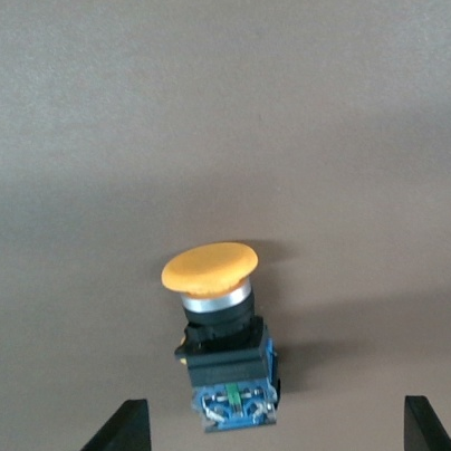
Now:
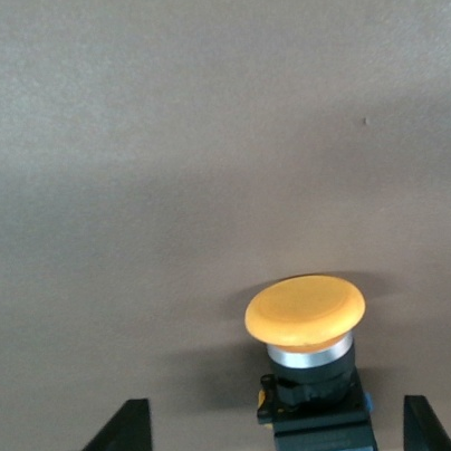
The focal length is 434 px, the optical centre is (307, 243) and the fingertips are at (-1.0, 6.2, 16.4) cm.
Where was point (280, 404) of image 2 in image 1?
[191, 343]
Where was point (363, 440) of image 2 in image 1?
[259, 373]
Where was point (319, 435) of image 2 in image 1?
[224, 369]
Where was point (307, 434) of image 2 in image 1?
[214, 368]
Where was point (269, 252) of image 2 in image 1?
[190, 227]
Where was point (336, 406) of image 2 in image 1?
[237, 345]
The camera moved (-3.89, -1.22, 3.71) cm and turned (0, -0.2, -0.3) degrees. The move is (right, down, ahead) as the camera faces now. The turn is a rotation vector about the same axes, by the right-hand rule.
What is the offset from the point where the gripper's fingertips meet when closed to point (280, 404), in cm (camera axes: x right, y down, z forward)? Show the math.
Same point in image 1: (191, 343)
Lens distortion: small
With the camera's turn undone = (191, 343) rotated by (0, 0.2, 0.3) degrees = (192, 342)
Parallax in x = 192 − 280 = -88 px
Pixels from centre = 192 − 307 = -115 px
Depth = (focal length × move right − pixels from centre × move ahead) / parallax = (434 × (-3.89) − (-115) × 3.71) / (-88) = (-1688.26 − (-426.65)) / (-88) = -1261.61 / (-88) = 14.3 cm
Right of the camera = (x − centre x) × depth / focal length = (280 − 307) × 14.3 / 434 = -0.9 cm
Down from the camera = (y − centre y) × depth / focal length = (404 − 243) × 14.3 / 434 = 5.3 cm
From the fingertips = (right, down, depth) − fingertips = (-0.9, 5.3, 14.3) − (-1.0, 6.2, 16.4) = (0.1, -0.9, -2.1) cm
Between the fingers? maybe
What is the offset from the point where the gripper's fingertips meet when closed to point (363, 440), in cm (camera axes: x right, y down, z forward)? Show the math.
Same point in image 1: (259, 373)
Lens distortion: small
With the camera's turn undone = (259, 373) rotated by (0, 0.2, 0.3) degrees = (260, 373)
Parallax in x = 260 − 363 = -103 px
Pixels from centre = 260 − 307 = -47 px
Depth = (focal length × move right − pixels from centre × move ahead) / parallax = (434 × (-3.89) − (-47) × 3.71) / (-103) = (-1688.26 − (-174.37)) / (-103) = -1513.89 / (-103) = 14.7 cm
Right of the camera = (x − centre x) × depth / focal length = (363 − 307) × 14.7 / 434 = 1.9 cm
Down from the camera = (y − centre y) × depth / focal length = (440 − 243) × 14.7 / 434 = 6.7 cm
From the fingertips = (right, down, depth) − fingertips = (1.9, 6.7, 14.7) − (-1.0, 6.2, 16.4) = (2.9, 0.5, -1.7) cm
Between the fingers? maybe
